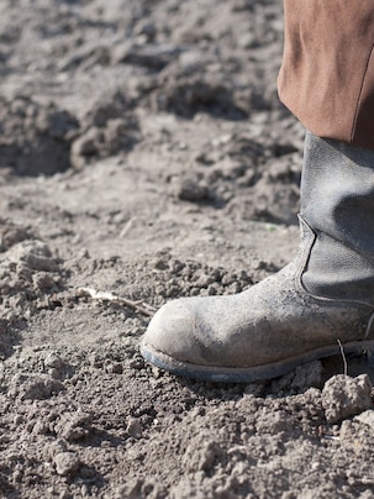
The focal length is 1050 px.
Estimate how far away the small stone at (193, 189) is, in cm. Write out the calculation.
Edges: (176, 191), (210, 195)
Real span ≈ 12.5 cm
Span in pixels = √((210 - 176)² + (195 - 191)²) = 34 px
Distance = focal length · real span / span in pixels = 1050 · 12.5 / 34 = 386.0 cm
